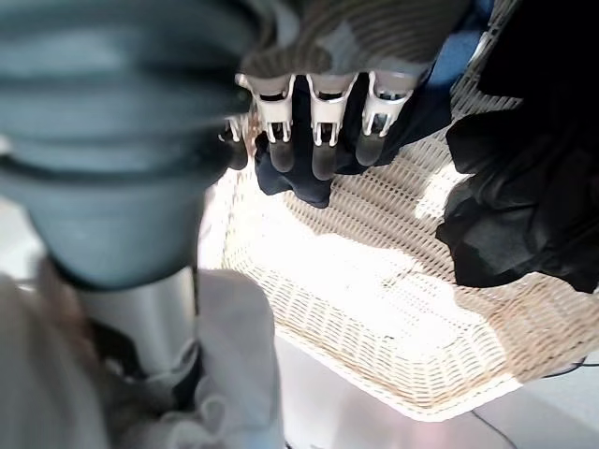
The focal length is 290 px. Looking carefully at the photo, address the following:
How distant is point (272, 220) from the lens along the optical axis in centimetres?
37.5

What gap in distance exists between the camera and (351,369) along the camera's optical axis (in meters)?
0.371

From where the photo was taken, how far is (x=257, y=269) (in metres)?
0.412

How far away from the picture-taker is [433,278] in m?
0.342

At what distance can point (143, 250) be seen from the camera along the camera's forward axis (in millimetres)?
63

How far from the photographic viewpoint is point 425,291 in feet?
1.158

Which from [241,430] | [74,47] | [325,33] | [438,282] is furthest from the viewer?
[438,282]

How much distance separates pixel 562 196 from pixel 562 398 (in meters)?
0.334

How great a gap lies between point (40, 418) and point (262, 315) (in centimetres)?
7.8

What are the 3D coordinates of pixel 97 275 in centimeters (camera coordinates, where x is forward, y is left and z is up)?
(6.4, 4.1, -0.8)

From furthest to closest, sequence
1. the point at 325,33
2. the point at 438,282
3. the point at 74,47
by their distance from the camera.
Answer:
the point at 438,282 → the point at 325,33 → the point at 74,47

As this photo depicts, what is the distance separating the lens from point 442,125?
261 millimetres

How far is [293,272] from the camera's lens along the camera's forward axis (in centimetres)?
40.4

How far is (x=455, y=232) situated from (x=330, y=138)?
0.196 meters

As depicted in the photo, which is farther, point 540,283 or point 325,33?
point 540,283

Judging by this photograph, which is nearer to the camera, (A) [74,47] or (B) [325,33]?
(A) [74,47]

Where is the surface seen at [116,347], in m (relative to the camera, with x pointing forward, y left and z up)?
(0.076, 0.043, -0.028)

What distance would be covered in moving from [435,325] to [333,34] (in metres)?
0.382

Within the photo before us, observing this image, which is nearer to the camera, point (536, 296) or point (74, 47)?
point (74, 47)

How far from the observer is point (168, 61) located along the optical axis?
0.145ft

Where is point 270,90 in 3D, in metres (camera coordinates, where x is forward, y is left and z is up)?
(0.117, 0.006, 0.059)

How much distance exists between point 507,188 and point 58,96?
28.7 cm
